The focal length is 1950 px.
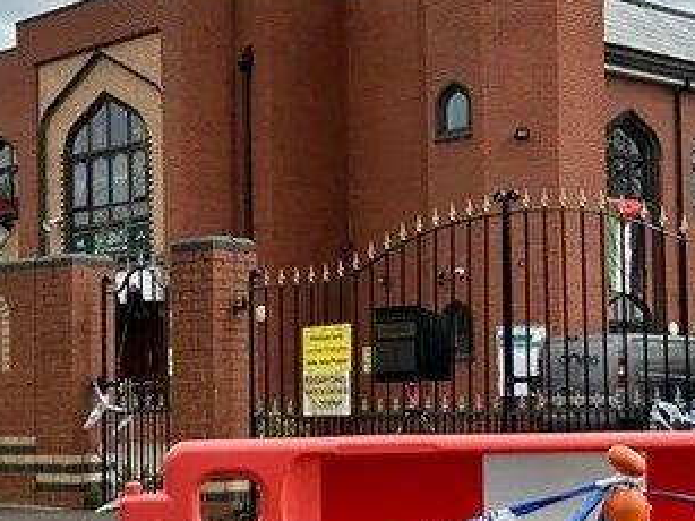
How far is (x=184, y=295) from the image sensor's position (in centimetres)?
1659

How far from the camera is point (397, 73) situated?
35.8 meters

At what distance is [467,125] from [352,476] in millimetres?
28097

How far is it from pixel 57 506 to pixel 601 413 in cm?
499

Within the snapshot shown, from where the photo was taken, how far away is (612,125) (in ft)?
123

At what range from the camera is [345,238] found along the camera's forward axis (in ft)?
122

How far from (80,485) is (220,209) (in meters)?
19.0

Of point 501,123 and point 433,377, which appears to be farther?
point 501,123

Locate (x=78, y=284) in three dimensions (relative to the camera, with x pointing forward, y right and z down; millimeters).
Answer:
(17550, -2398, 205)

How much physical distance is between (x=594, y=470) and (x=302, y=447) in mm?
760

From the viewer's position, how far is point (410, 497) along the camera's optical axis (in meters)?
5.05

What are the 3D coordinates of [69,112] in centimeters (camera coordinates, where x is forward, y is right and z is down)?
(3924, -558, -298)

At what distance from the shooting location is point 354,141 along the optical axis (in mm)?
36849

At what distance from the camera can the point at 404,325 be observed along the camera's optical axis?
15777mm

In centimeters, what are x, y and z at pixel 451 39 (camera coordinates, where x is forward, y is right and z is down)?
(3307, 177, -375)

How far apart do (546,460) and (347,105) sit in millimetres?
32222

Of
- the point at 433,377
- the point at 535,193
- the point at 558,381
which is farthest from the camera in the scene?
the point at 535,193

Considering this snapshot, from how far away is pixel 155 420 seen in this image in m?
17.8

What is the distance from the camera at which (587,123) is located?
32.7 m

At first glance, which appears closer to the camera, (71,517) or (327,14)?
(71,517)

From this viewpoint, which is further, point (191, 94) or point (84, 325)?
point (191, 94)

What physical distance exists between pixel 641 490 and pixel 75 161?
35.6 m

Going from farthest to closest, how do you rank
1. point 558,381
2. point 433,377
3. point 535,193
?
point 535,193 → point 558,381 → point 433,377
